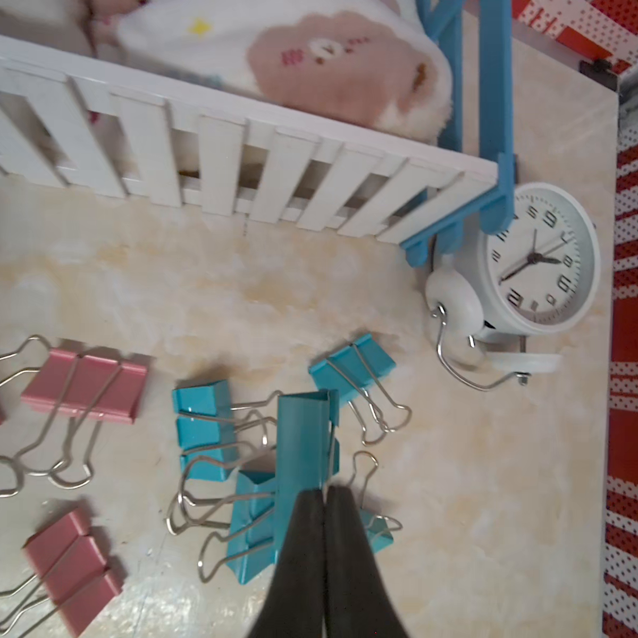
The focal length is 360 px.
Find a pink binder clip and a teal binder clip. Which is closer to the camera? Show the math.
Pink binder clip: at (67, 559), depth ≈ 18.4 cm
Teal binder clip: at (354, 368), depth ≈ 24.1 cm
Comparison: 18.4 < 24.1
Answer: pink binder clip
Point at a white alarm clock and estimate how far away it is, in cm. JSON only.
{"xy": [517, 284], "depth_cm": 25.6}
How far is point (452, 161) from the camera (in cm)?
17.4
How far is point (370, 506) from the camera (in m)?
0.250
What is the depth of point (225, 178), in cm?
19.2
